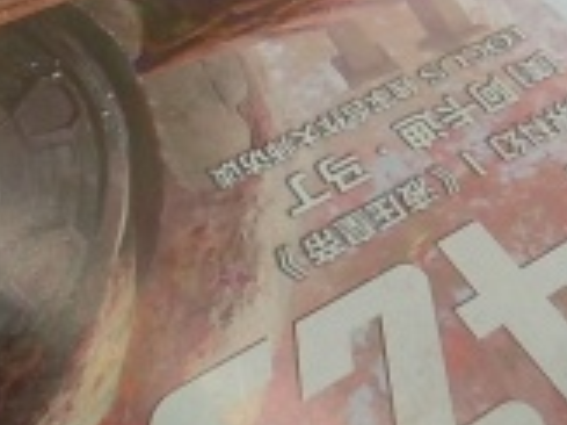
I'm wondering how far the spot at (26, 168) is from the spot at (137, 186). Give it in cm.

1.7 cm

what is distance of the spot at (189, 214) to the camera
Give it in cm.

10.8 cm

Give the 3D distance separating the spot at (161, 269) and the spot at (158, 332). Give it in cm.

0.9 cm

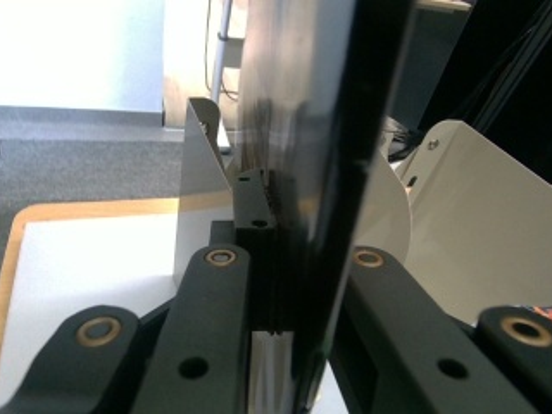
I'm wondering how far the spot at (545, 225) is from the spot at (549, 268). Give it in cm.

2.7 cm

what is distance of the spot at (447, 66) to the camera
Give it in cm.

169.0 cm

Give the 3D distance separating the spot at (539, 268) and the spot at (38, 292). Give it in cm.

36.3 cm

